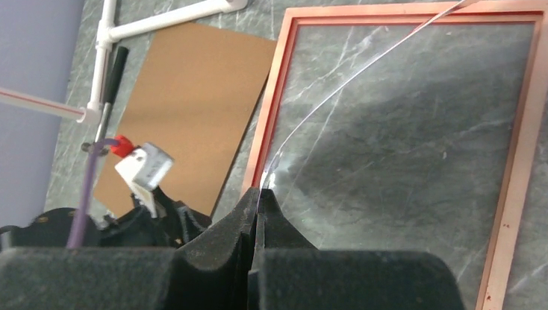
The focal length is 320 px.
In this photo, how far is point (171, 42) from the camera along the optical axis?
2.082ft

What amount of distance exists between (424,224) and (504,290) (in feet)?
0.32

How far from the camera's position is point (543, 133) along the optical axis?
1.120ft

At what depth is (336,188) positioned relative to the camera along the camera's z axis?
440 mm

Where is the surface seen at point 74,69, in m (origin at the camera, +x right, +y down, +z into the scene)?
(-0.500, -0.214, 0.800)

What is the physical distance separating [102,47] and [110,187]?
311mm

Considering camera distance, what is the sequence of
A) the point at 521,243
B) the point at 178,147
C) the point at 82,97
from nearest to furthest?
1. the point at 521,243
2. the point at 178,147
3. the point at 82,97

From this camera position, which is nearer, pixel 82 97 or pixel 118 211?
pixel 118 211

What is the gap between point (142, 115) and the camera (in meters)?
0.64

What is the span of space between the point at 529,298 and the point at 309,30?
0.43 meters

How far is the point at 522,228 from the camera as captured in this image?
338mm

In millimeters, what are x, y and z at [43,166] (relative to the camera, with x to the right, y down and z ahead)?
(-569, 28, 790)

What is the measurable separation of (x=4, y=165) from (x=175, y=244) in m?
0.62

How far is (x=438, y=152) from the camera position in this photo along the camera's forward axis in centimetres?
38.7

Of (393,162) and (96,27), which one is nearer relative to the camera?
(393,162)

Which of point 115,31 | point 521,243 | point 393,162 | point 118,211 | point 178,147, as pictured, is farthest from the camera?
point 115,31

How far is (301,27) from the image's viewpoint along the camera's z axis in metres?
0.50

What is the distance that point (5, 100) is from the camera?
0.55 m

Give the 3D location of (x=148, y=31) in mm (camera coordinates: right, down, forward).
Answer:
(-263, -260, 674)

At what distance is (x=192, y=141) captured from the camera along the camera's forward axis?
0.57 meters

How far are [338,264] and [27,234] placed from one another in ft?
0.98

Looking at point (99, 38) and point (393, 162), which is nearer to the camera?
point (393, 162)

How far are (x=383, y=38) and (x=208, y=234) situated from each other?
428 millimetres
